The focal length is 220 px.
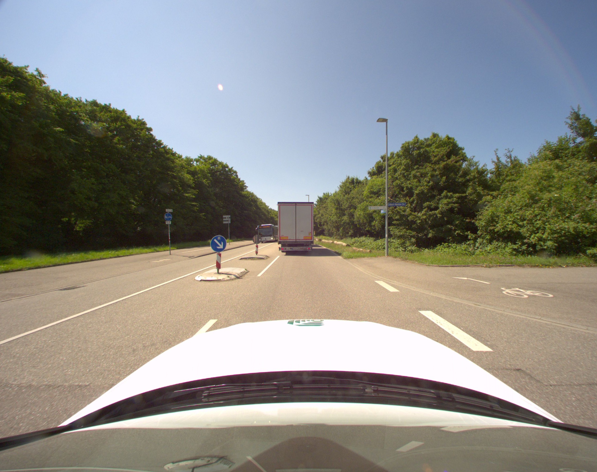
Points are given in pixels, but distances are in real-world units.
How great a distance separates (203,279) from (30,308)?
148 inches

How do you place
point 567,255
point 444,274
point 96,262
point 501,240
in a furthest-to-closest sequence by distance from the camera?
point 96,262 → point 501,240 → point 567,255 → point 444,274

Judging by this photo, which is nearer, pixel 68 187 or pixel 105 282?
pixel 105 282

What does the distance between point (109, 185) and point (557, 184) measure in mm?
32223

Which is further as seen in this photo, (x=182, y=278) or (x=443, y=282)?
(x=182, y=278)

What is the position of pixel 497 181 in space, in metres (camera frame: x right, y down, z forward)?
(12.44, -3.32, 14.28)

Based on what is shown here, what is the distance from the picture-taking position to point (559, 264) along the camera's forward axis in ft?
27.2

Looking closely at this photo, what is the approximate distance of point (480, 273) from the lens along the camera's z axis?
767 cm

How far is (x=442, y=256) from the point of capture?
10224 mm

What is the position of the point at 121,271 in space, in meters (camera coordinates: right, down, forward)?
(-8.36, 1.69, 10.32)

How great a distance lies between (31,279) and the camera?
8.17 m

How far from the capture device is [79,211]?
67.2 feet

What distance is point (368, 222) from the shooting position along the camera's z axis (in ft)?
82.1

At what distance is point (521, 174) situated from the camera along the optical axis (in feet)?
43.6

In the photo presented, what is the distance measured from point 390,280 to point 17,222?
79.8 feet

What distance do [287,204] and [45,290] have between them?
1164 cm

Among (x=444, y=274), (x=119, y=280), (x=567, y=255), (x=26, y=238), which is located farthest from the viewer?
(x=26, y=238)

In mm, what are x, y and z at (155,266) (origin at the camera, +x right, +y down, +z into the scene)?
(-7852, 1697, 11937)

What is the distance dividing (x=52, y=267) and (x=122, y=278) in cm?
544

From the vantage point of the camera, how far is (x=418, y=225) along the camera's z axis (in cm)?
1588

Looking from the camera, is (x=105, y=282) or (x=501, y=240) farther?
(x=501, y=240)

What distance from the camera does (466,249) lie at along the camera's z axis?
1323cm

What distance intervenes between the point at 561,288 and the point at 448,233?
949 centimetres
